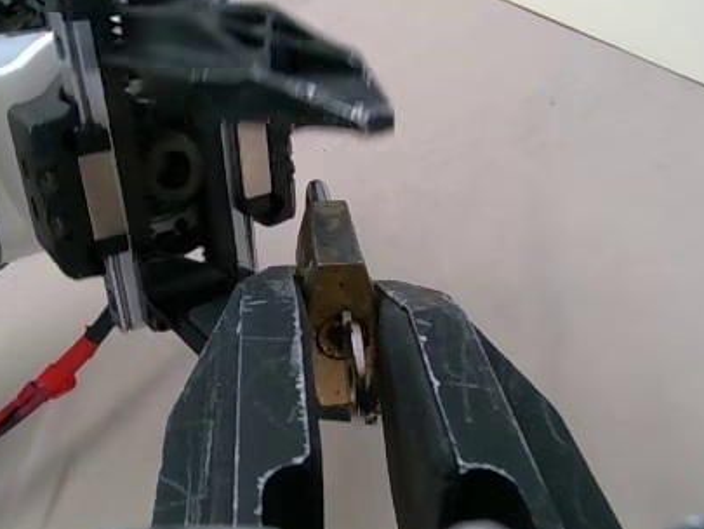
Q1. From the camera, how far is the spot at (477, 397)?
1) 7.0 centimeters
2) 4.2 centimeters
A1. 1

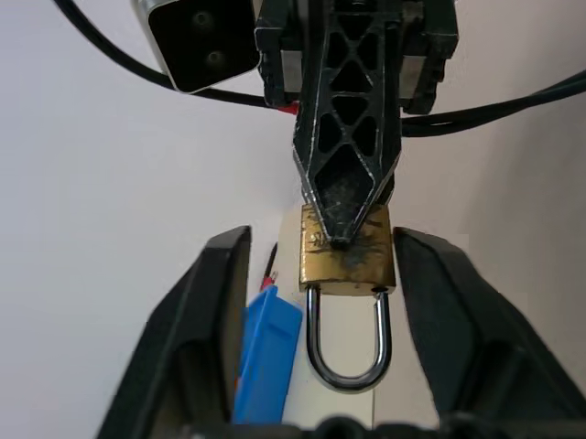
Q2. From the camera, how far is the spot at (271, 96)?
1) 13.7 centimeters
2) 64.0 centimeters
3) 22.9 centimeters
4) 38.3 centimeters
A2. 1

